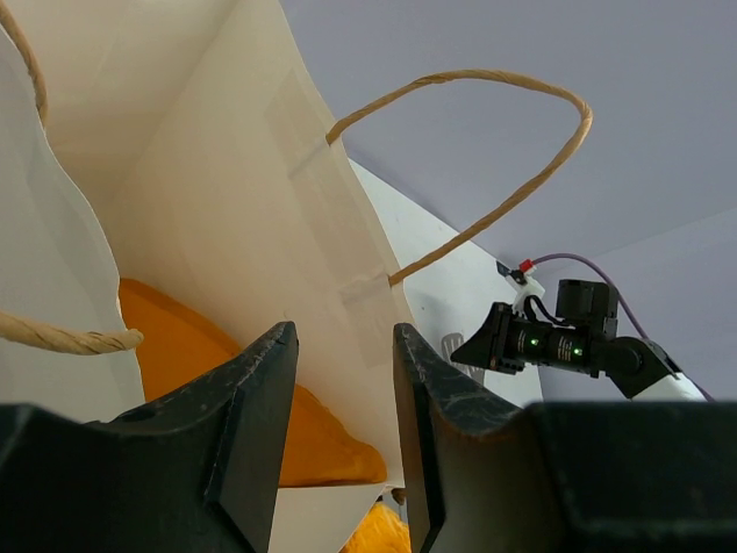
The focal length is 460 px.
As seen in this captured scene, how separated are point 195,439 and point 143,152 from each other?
0.34 metres

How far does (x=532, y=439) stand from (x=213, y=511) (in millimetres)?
56

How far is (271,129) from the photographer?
0.24 meters

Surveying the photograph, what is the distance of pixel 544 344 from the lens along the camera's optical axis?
61.5cm

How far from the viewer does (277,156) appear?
0.24m

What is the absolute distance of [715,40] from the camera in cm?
58.4

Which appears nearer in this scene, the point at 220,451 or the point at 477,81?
the point at 220,451

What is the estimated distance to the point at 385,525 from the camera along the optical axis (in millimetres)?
499

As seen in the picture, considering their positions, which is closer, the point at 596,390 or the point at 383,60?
the point at 383,60

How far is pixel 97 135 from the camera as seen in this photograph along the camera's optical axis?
30.4cm

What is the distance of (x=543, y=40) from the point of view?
0.58 meters

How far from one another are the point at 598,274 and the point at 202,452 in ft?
3.62

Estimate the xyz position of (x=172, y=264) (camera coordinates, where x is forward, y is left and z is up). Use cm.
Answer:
(35.6, 15.4, 1.0)

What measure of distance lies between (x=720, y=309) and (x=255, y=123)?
937 millimetres

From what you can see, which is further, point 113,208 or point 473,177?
point 473,177

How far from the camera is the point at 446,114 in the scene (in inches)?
27.20

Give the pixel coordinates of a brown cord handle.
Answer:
(499, 76)

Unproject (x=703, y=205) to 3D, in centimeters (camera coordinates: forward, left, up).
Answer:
(87.6, -64.1, 13.6)
